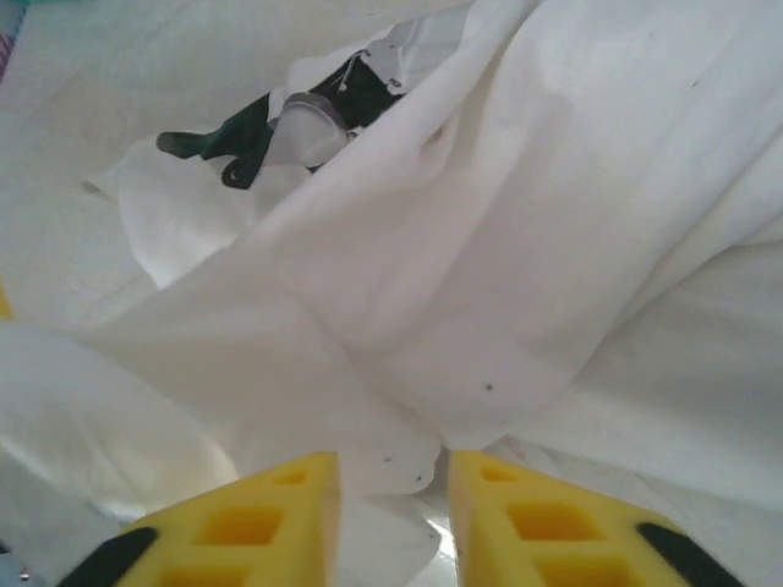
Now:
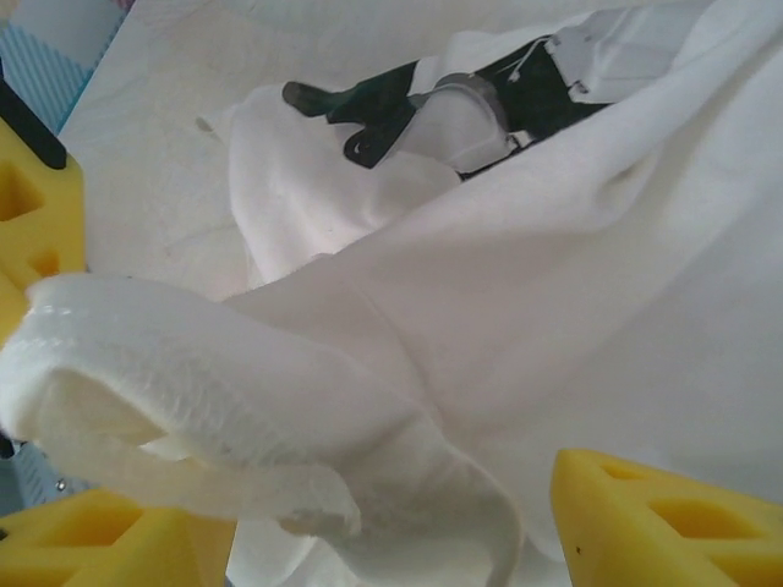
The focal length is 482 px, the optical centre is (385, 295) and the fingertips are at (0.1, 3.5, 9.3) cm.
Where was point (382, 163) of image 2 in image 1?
[255, 181]
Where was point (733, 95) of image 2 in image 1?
[501, 66]
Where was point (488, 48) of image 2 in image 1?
[318, 69]
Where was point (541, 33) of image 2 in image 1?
[356, 50]
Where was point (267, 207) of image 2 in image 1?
[164, 242]
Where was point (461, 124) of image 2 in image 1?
[305, 130]
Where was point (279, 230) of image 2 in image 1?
[180, 259]
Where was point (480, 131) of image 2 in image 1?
[322, 133]
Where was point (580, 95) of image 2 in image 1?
[396, 89]
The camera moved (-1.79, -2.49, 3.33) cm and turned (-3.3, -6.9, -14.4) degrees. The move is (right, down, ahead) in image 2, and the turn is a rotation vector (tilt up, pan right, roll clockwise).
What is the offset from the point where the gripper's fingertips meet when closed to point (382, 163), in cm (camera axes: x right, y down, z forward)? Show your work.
Match in image 1: (255, 181)
Lens distortion: small
Corrected for the turn = (255, 181) rotated by (3.3, 6.9, 14.4) degrees = (349, 133)
Shift in x = 349 - 382 = -33 px
Pixels from centre = 349 - 385 = -36 px
Depth = (focal length * move right - pixels from centre * move ahead) / shift = (482 * (-1.79) - (-36) * 3.33) / (-33) = (-862.78 - (-119.88)) / (-33) = -742.9 / (-33) = 22.5 cm
Right of the camera = (x - centre x) * depth / focal length = (382 - 385) * 22.5 / 482 = -0.1 cm
Down from the camera = (y - centre y) * depth / focal length = (163 - 295) * 22.5 / 482 = -6.2 cm
From the fingertips = (right, down, depth) - fingertips = (-0.1, -6.2, 22.5) - (0.1, 3.5, 9.3) = (-0.2, -9.7, 13.2) cm
Between the fingers? no
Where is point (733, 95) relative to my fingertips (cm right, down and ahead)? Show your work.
Match in image 1: (501, 66)
Lens distortion: small
Corrected for the turn = (501, 66) rotated by (3.3, 6.9, 14.4) degrees = (630, 67)
Shift in x = 630 - 733 = -103 px
Pixels from centre = 630 - 385 = 245 px
Depth = (focal length * move right - pixels from centre * move ahead) / shift = (482 * (-1.79) - 245 * 3.33) / (-103) = (-862.78 - 815.85) / (-103) = -1678.63 / (-103) = 16.3 cm
Right of the camera = (x - centre x) * depth / focal length = (733 - 385) * 16.3 / 482 = 11.8 cm
Down from the camera = (y - centre y) * depth / focal length = (95 - 295) * 16.3 / 482 = -6.8 cm
From the fingertips = (right, down, depth) - fingertips = (11.8, -6.8, 16.3) - (0.1, 3.5, 9.3) = (11.7, -10.3, 7.0) cm
Between the fingers? no
